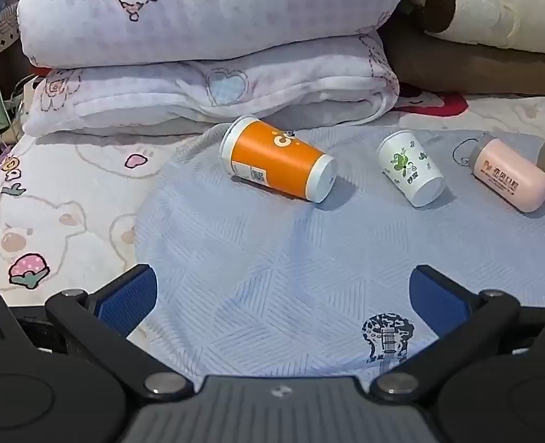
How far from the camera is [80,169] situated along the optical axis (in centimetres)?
58.4

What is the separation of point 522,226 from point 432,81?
362 millimetres

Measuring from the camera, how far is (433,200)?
47.8cm

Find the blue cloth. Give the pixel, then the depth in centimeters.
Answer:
(274, 272), 41.8 centimeters

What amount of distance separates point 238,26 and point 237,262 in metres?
0.328

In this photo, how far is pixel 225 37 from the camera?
1.728 ft

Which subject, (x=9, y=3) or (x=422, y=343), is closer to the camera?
(x=422, y=343)

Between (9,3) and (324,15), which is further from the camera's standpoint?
(9,3)

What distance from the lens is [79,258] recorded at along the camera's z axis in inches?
18.44

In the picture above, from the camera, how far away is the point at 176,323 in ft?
1.242

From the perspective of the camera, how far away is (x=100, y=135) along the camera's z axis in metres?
0.643

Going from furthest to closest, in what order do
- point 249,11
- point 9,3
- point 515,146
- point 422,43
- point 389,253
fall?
1. point 9,3
2. point 422,43
3. point 515,146
4. point 249,11
5. point 389,253

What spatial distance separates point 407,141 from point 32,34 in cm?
58.3

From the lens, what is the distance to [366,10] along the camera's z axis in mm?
505

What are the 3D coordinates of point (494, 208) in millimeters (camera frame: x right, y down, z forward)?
(290, -10, 458)

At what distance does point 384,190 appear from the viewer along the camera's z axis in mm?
501

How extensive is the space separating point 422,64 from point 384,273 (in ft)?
1.459

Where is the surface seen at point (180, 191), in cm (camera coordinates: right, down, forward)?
(-12.4, -4.0, 52.2)
